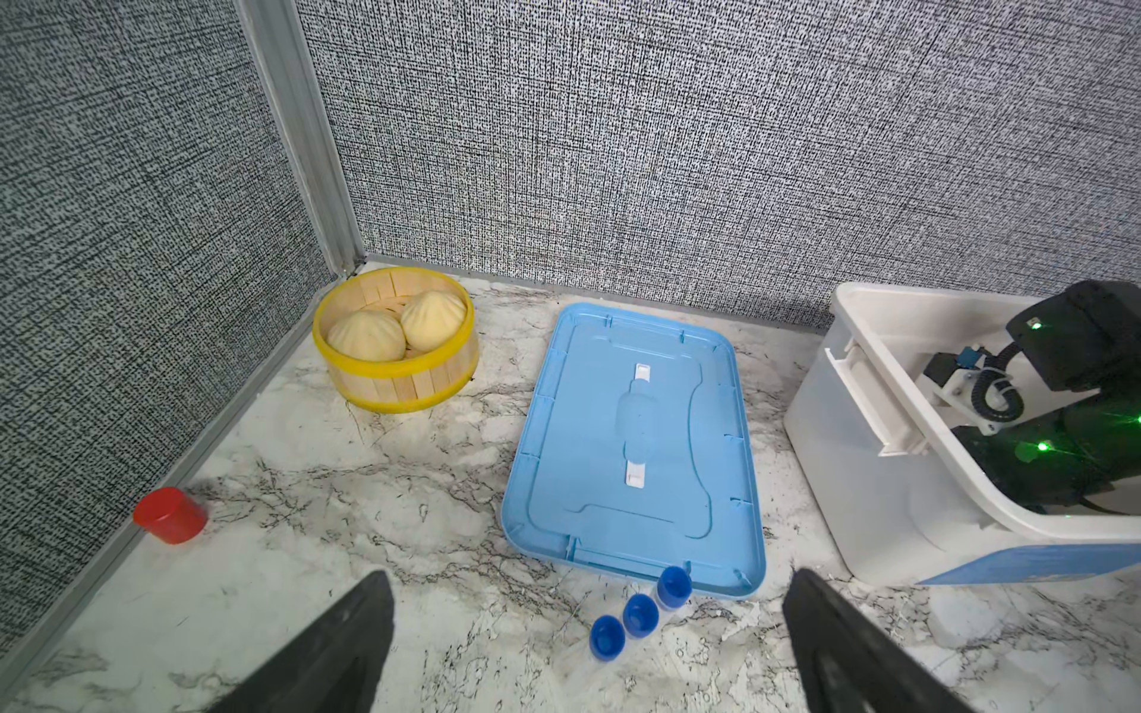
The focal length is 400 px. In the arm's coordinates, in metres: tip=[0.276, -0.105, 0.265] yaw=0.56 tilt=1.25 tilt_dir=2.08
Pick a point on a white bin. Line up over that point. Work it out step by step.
White bin: at (924, 523)
Spot straight below the gripper: below the image
Error right in the image: about 0.277 m
Error up in the image: about 0.097 m
Image right, in the arm's axes = (cos(yaw), sin(yaw)) = (cos(0.56), sin(0.56)) = (0.847, 0.531)
Image up, in the arm's axes = (-sin(yaw), cos(yaw)) = (-0.531, 0.847)
Move = error right * image right + error up * image up = 0.277 * (0.847, 0.531) + 0.097 * (-0.531, 0.847) = (0.183, 0.229) m
New position = tip + move = (0.276, -0.105) + (0.183, 0.229) = (0.459, 0.124) m
Distance to move = sqrt(0.183^2 + 0.229^2) = 0.293 m
Already lined up (within 0.02 m)? 0.293 >= 0.02, so no
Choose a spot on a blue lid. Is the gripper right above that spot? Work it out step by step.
Blue lid: at (632, 486)
Spot straight below the gripper: below the image
Error right in the image: about 0.086 m
Error up in the image: about 0.171 m
Image right, in the arm's axes = (cos(yaw), sin(yaw)) = (cos(0.56), sin(0.56)) = (0.847, 0.531)
Image up, in the arm's axes = (-sin(yaw), cos(yaw)) = (-0.531, 0.847)
Move = error right * image right + error up * image up = 0.086 * (0.847, 0.531) + 0.171 * (-0.531, 0.847) = (-0.018, 0.191) m
New position = tip + move = (0.276, -0.105) + (-0.018, 0.191) = (0.258, 0.086) m
Distance to move = sqrt((-0.018)^2 + 0.191^2) = 0.192 m
Lined up (within 0.02 m)? 0.192 >= 0.02, so no
